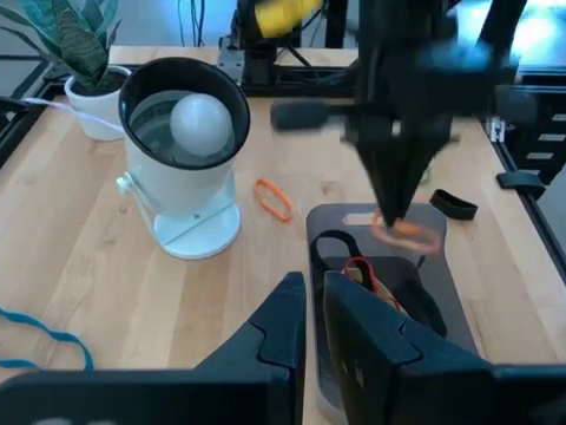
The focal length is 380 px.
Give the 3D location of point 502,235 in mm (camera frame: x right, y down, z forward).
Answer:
(267, 28, 466)

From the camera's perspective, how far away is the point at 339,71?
2.244ft

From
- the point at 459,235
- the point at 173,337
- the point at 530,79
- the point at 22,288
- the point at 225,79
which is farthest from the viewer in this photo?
the point at 530,79

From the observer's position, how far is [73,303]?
0.395m

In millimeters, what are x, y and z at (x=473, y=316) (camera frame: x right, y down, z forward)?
(197, 108, 394)

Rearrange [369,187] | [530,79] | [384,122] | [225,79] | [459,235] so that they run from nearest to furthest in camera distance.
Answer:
[384,122] → [225,79] → [459,235] → [369,187] → [530,79]

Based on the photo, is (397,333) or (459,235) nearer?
(397,333)

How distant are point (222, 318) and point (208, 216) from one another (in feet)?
0.423

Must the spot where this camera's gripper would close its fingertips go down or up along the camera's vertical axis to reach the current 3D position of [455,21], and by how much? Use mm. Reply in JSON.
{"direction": "up", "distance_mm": 140}

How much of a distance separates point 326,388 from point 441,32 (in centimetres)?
29.5

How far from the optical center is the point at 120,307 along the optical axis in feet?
1.293

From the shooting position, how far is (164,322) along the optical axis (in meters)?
0.384

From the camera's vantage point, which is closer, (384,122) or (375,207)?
(384,122)

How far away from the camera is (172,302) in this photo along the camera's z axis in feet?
1.308

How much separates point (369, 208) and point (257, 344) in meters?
0.337

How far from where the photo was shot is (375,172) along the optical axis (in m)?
0.277

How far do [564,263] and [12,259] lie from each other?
0.636 metres

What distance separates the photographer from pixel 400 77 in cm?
23.3

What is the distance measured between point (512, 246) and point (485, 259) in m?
0.044

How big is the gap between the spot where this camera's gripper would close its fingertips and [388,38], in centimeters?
19.4

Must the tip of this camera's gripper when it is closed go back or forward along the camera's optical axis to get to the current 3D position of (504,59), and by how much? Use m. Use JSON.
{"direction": "forward", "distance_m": 0.090}

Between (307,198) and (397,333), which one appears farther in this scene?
(307,198)

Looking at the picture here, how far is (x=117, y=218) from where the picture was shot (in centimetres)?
47.5

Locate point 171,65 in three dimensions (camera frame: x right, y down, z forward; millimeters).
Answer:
(-99, -130, 337)

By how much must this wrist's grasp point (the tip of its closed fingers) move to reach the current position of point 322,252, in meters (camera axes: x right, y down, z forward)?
(0.034, 0.022, 0.298)

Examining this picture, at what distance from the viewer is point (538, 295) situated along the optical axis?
1.350 feet

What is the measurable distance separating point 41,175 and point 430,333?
58.8 cm
